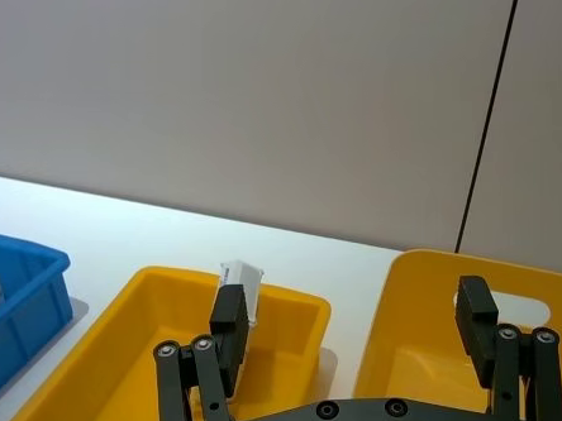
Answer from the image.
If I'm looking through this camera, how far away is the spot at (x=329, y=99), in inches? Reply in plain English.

From the lens, the spot at (x=329, y=99) is about 20.2 in away.

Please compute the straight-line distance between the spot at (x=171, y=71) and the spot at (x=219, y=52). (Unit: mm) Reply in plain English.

distance from the spot at (x=171, y=71) to the spot at (x=219, y=52) is roughly 63 mm

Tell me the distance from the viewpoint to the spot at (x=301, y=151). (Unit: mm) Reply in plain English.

The camera sees the spot at (x=301, y=151) at a depth of 560 mm.

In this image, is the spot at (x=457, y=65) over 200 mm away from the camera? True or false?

True

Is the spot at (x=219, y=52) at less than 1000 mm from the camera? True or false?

True

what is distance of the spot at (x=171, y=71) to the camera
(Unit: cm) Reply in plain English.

The spot at (x=171, y=71) has a depth from the camera of 54.9 cm.

